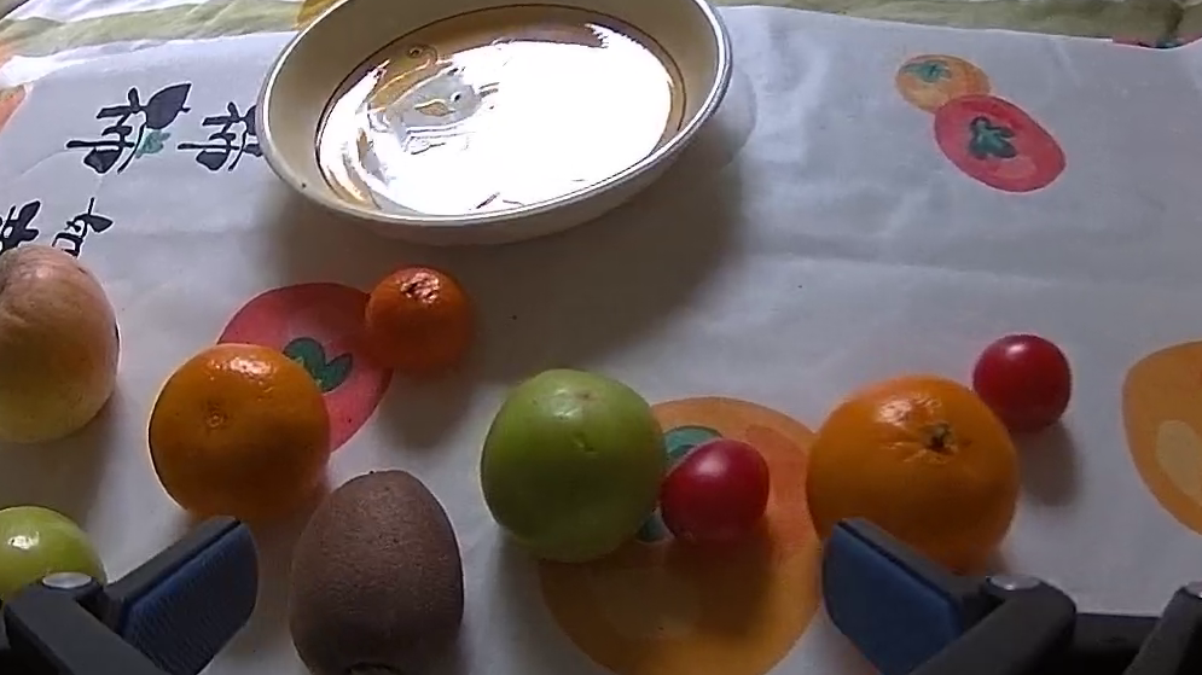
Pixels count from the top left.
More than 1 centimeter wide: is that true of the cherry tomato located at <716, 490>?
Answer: Yes
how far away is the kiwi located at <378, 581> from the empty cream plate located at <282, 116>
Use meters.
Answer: Roughly 0.226 meters in a straight line.
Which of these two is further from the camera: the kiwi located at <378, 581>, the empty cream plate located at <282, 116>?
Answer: The empty cream plate is the more distant one.
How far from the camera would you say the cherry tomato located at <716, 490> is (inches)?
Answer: The cherry tomato located at <716, 490> sits about 9.6 inches away.
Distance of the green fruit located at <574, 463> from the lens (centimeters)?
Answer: Approximately 23.7 centimeters.
